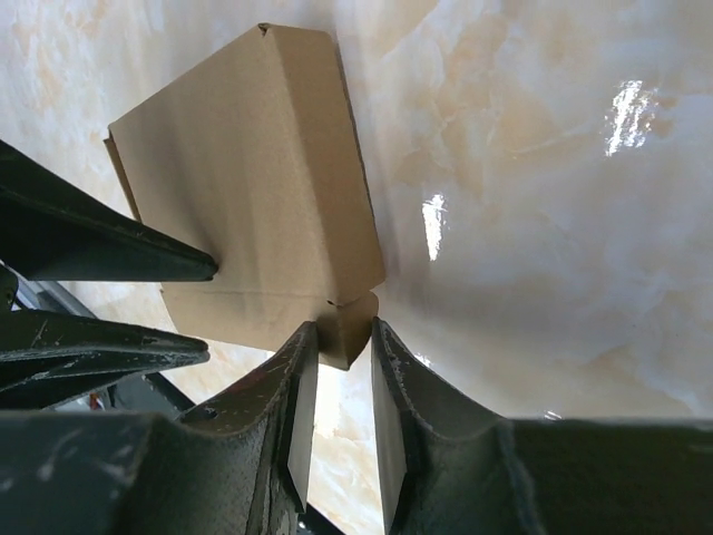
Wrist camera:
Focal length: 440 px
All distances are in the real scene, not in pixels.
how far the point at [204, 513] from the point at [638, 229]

10.3cm

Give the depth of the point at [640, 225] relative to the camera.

9.8cm

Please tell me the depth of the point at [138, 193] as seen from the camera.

20.6cm

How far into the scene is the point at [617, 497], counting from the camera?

3.0cm

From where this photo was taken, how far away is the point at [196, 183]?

16.8cm

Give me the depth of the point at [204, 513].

4.4cm

